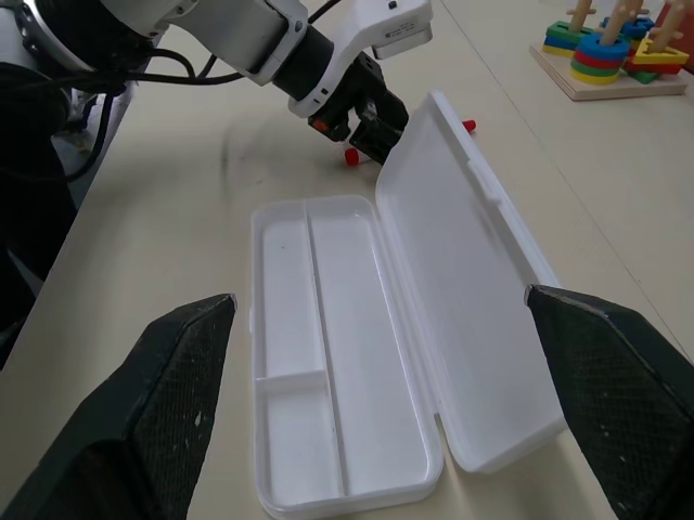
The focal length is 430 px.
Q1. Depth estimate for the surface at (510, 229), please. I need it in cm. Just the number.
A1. 16.8

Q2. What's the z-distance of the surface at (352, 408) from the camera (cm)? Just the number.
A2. 21.7

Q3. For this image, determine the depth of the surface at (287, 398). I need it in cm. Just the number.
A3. 22.0

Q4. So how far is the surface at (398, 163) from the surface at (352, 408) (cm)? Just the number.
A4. 15.7

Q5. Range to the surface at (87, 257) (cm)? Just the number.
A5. 28.5

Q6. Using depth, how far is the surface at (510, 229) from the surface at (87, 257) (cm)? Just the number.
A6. 26.6

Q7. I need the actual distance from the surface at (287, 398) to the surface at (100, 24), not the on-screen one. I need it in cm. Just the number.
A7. 24.1

